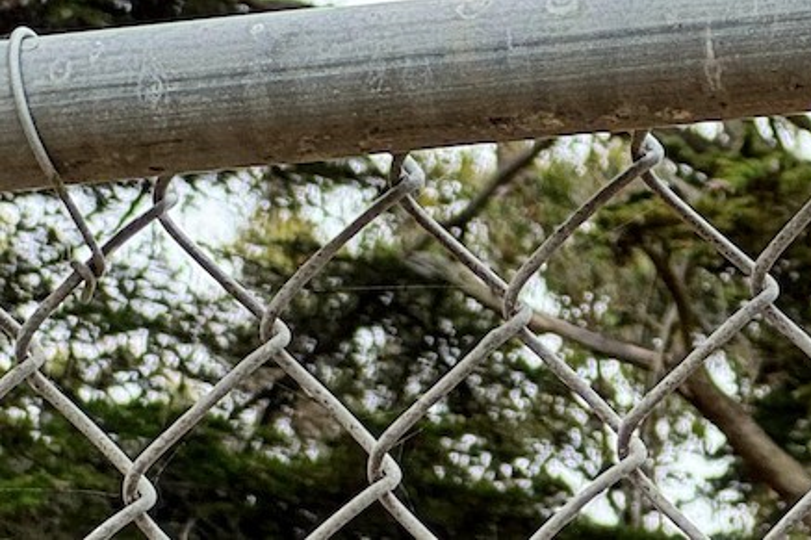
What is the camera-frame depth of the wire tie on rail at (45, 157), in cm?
239.0
